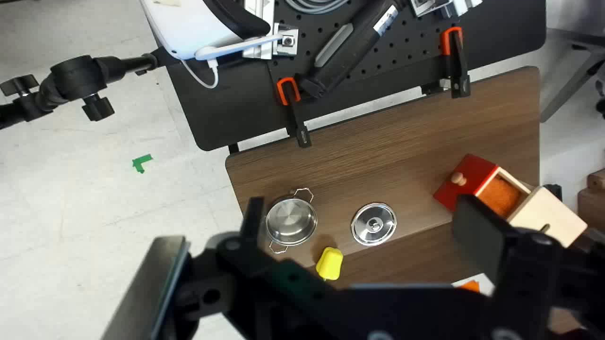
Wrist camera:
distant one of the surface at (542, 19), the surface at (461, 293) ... surface at (542, 19)
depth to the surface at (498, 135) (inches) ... 28.3
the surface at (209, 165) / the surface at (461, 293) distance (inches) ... 53.2
